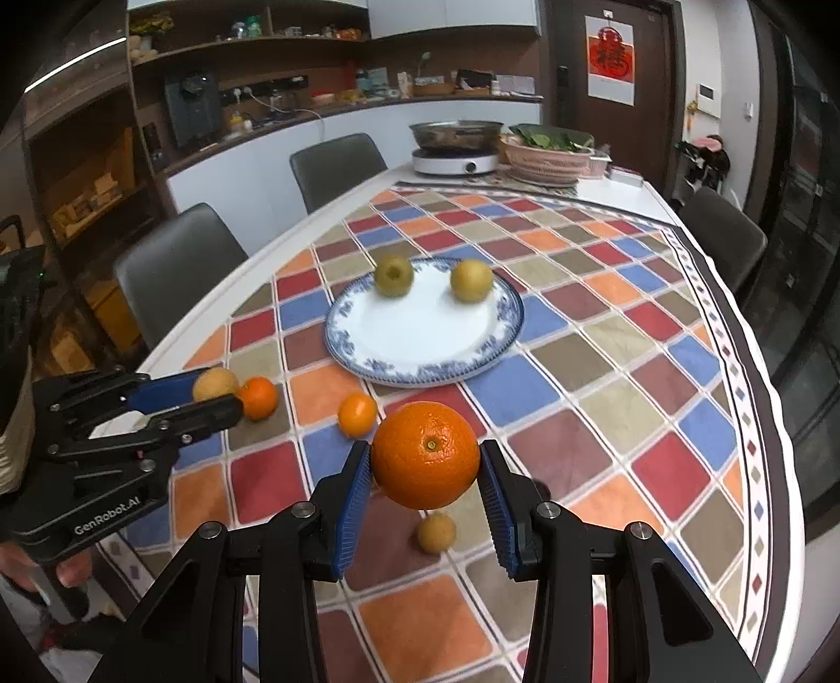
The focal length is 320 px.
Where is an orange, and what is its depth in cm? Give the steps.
Pixel: (424, 449)
Edge pixels: (395, 411), (454, 500)
Size in the image = sqrt((454 - 395)^2 + (500 - 411)^2) = 107 px
True size: about 3.8 cm
Distance = focal length * true size / size in the image = 320 * 3.8 / 107 = 11.4 cm
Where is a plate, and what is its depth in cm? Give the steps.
Pixel: (424, 338)
Edge pixels: (325, 330), (523, 314)
Size in the image = sqrt((523 - 325)^2 + (330 - 314)^2) = 199 px
True size: about 21.4 cm
Distance = focal length * true size / size in the image = 320 * 21.4 / 199 = 34.4 cm
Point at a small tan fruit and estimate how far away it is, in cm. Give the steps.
Pixel: (471, 280)
Edge pixels: (471, 259), (471, 302)
Size in the image = 302 - 259 = 43 px
True size: about 4.9 cm
Distance = focal length * true size / size in the image = 320 * 4.9 / 43 = 36.5 cm
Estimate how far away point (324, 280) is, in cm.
44.4
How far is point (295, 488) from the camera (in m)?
0.231
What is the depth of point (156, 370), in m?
0.350
